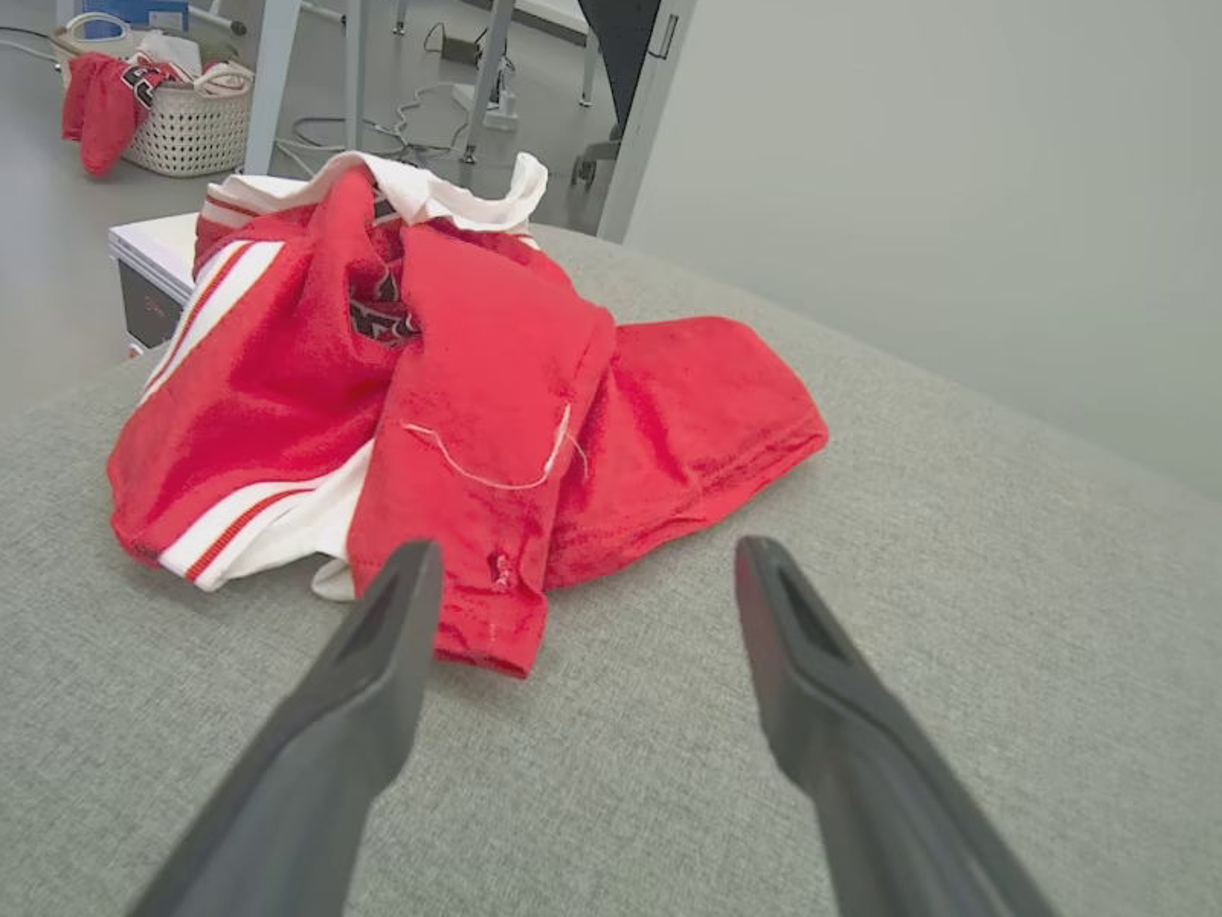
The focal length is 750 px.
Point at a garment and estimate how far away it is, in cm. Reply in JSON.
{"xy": [469, 400], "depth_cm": 21.5}
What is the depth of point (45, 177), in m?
1.178
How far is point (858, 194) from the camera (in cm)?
62.0
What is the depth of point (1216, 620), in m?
0.293
